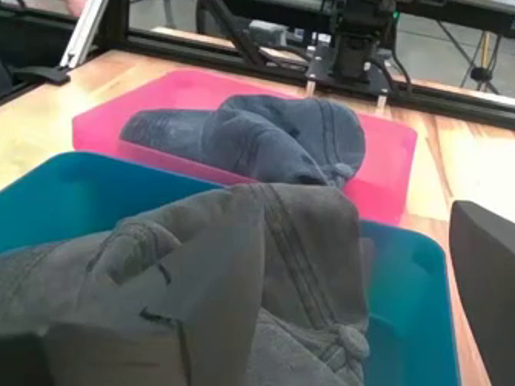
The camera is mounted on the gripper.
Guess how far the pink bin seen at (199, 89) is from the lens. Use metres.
It's roughly 0.505 metres from the lens.

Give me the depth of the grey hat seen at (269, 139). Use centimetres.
It's roughly 35.8 centimetres from the lens.

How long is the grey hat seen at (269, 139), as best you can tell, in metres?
around 0.190 metres

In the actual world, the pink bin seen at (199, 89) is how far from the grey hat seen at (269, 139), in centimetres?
Roughly 17.7 centimetres.

